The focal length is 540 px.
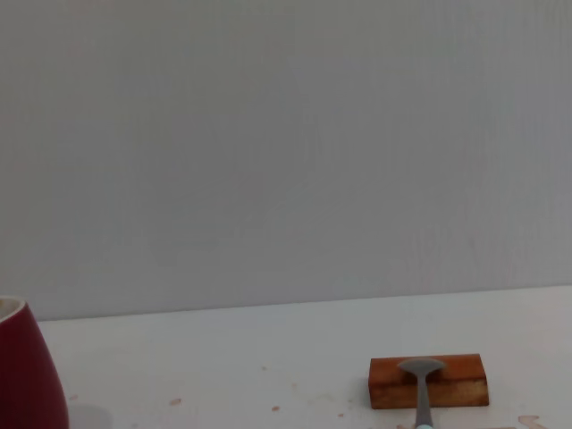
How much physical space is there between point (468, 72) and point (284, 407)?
270 mm

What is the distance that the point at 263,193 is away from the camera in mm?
452

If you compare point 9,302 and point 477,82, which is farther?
point 477,82

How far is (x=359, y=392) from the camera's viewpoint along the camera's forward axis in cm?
31.5

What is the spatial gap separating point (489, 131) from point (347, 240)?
139 millimetres

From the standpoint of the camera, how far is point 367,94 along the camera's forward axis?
41.6 centimetres

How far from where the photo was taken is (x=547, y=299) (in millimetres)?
414

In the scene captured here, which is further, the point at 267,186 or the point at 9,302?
the point at 267,186

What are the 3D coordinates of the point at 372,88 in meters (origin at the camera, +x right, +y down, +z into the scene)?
(0.061, -0.098, 0.414)

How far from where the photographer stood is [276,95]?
16.76 inches

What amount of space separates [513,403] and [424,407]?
0.160 feet

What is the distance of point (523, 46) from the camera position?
0.393 meters

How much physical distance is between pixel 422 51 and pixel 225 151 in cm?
17.1

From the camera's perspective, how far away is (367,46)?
406 mm

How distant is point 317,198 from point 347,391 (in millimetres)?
174

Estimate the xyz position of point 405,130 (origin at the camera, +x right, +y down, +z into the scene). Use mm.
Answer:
(88, -67, 420)

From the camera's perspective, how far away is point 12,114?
47.2cm

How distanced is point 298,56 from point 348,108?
5.5cm

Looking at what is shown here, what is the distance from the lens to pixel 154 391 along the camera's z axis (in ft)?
1.164

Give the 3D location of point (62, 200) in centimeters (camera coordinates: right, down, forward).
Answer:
(-20.6, -1.4, 48.9)

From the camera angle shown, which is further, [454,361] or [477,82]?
[477,82]
